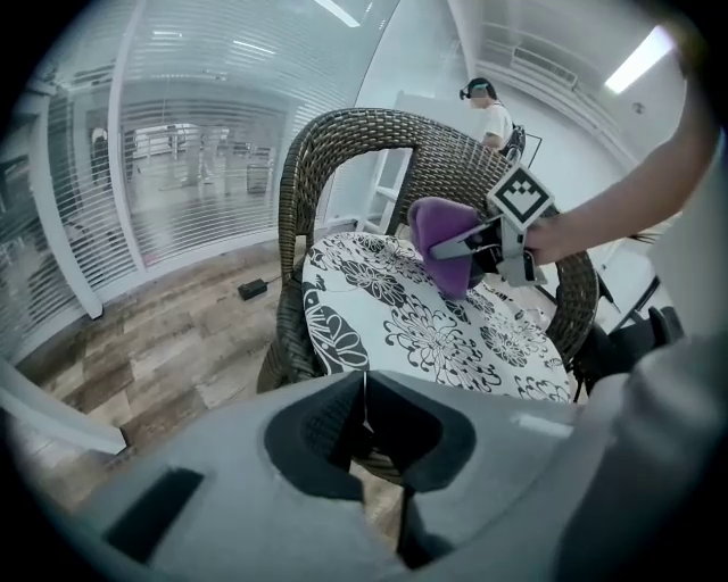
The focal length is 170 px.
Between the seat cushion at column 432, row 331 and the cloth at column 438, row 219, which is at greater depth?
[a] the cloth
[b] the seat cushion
a
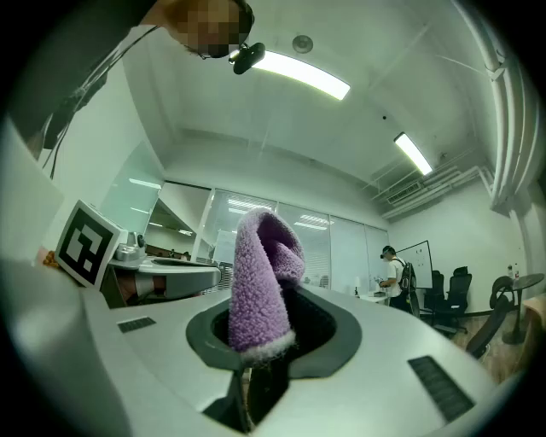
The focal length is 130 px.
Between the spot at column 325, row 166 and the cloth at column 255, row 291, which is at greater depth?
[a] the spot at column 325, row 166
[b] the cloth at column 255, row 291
a
